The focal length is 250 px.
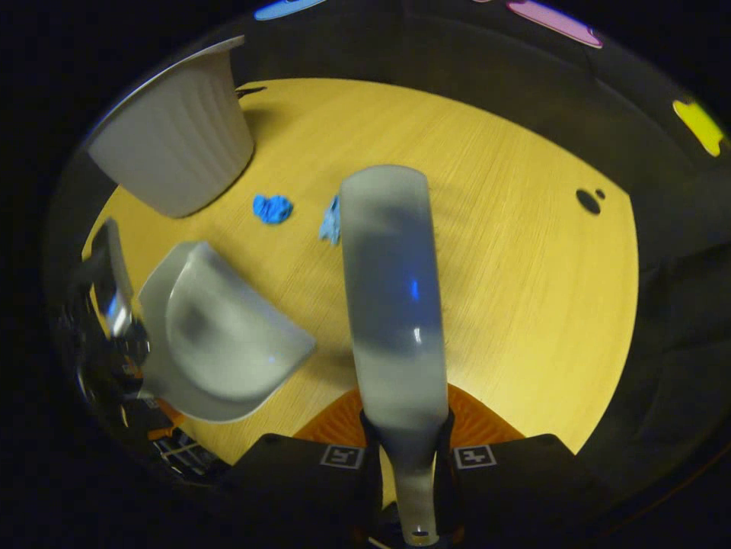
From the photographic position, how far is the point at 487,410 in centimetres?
8.7

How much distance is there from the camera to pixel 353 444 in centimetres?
7.2

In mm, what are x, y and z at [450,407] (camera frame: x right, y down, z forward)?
(38, 72, 94)

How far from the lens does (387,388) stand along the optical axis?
0.276 feet

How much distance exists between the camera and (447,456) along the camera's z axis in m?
0.058

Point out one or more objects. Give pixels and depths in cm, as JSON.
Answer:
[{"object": "small broom", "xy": [391, 290], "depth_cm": 8.4}]

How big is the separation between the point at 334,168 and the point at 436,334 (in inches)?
9.26

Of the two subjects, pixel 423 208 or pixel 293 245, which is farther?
pixel 293 245

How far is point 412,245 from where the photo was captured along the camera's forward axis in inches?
3.38

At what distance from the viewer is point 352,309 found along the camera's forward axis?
0.091 metres

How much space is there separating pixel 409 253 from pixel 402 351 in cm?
4.0

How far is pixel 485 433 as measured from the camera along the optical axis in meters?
0.069

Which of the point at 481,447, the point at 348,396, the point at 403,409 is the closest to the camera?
the point at 481,447

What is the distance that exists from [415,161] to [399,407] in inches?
10.65

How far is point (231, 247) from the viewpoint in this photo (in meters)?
0.227

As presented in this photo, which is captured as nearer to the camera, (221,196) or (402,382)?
(402,382)

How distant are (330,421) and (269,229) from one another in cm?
20.4

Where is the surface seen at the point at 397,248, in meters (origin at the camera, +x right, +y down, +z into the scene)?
(0.011, -0.010, 0.085)
